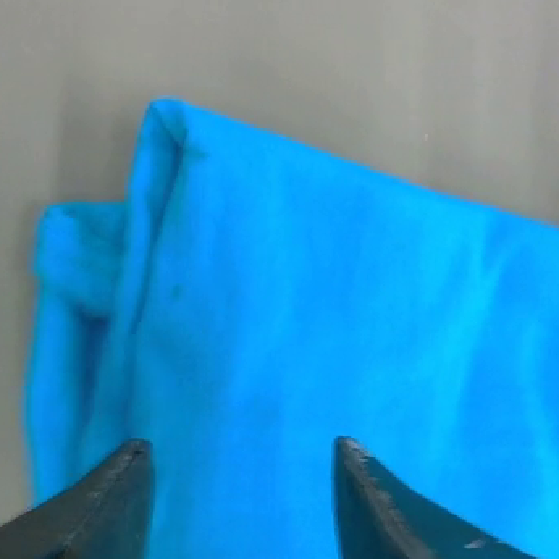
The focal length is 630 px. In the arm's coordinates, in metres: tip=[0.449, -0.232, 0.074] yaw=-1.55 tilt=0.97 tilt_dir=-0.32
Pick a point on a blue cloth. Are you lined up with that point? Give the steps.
Blue cloth: at (277, 299)
Where the gripper would land, going straight down: (197, 446)
Gap right in the image ≈ 0.020 m
Gap up in the image ≈ 0.040 m
Image right, in the arm's axes = (cos(yaw), sin(yaw)) = (cos(-1.55), sin(-1.55)) = (0.021, -1.000)
Image up, in the arm's axes = (-sin(yaw), cos(yaw)) = (1.000, 0.021)
Move = gap right × image right + gap up × image up = 0.020 × (0.021, -1.000) + 0.040 × (1.000, 0.021) = (0.040, -0.019) m
Target = tip + move = (0.449, -0.232) + (0.040, -0.019) = (0.489, -0.251) m
Length of the move = √(0.040² + (-0.019)²) = 0.044 m
Lined up (within 0.02 m)? 0.044 ≥ 0.02, so no
